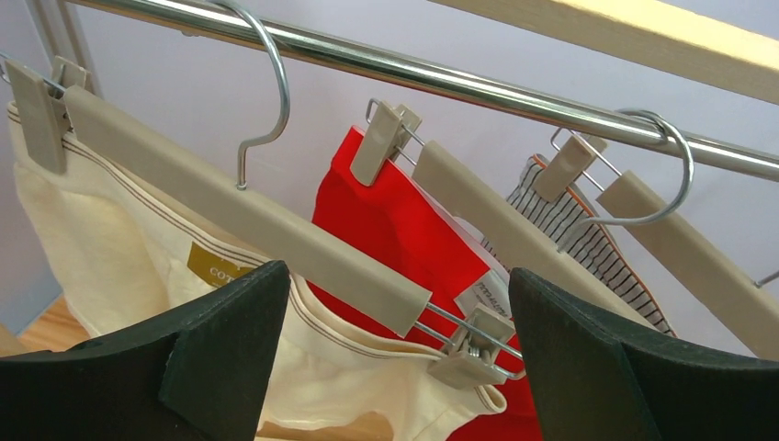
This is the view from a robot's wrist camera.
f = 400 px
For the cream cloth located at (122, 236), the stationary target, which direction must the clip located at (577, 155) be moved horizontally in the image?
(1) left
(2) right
(1) left
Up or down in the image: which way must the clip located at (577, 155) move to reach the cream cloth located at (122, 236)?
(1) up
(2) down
(2) down
